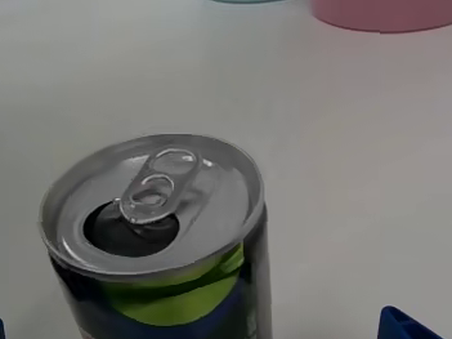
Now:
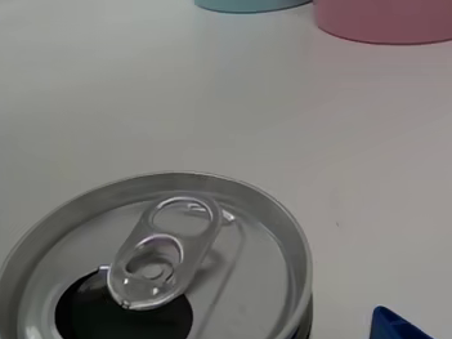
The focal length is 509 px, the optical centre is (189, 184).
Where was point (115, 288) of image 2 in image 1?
[125, 210]
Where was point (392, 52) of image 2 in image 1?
[382, 39]
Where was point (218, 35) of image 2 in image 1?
[220, 24]
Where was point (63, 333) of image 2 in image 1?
[89, 239]
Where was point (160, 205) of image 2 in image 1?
[158, 155]
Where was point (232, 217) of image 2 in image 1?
[210, 163]
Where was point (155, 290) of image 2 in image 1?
[153, 212]
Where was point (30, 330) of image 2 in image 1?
[65, 237]
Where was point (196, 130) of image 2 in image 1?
[198, 112]
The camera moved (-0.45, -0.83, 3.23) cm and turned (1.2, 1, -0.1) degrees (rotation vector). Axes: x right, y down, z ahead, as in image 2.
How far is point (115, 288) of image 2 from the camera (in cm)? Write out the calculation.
Match in image 1: (125, 210)
Lens distortion: small
Corrected for the turn = (125, 210) rotated by (-1.2, -1, 0.1) degrees = (116, 221)
Disparity in y = 221 - 288 = -67 px
Pixels from centre = 221 - 184 = 37 px
Depth = (focal length * move down - pixels from centre * move ahead) / disparity = (509 * (-0.83) - 37 * 3.23) / (-67) = (-422.47 - 119.51) / (-67) = -541.98 / (-67) = 8.1 cm
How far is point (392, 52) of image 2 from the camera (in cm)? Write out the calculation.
Match in image 1: (382, 39)
Lens distortion: small
Corrected for the turn = (382, 39) rotated by (-1.2, -1, 0.1) degrees = (371, 52)
Disparity in x = 371 - 392 = -21 px
Pixels from centre = 371 - 189 = 182 px
Depth = (focal length * move right - pixels from centre * move ahead) / disparity = (509 * (-0.45) - 182 * 3.23) / (-21) = (-229.05 - 587.86) / (-21) = -816.91 / (-21) = 38.9 cm
